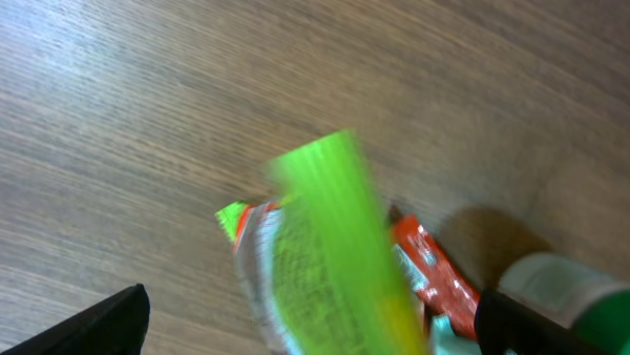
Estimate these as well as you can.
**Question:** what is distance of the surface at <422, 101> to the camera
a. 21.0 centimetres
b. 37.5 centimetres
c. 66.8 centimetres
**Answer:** a. 21.0 centimetres

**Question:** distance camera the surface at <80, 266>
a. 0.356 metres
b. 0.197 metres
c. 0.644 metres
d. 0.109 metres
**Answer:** b. 0.197 metres

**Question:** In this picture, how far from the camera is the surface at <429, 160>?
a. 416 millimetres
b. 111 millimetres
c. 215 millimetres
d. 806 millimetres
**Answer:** c. 215 millimetres

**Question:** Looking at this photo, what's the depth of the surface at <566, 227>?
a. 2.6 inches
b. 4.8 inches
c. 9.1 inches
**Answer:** c. 9.1 inches

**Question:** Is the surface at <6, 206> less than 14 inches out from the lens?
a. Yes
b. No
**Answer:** a. Yes

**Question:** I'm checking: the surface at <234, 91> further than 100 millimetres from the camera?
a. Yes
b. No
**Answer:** a. Yes

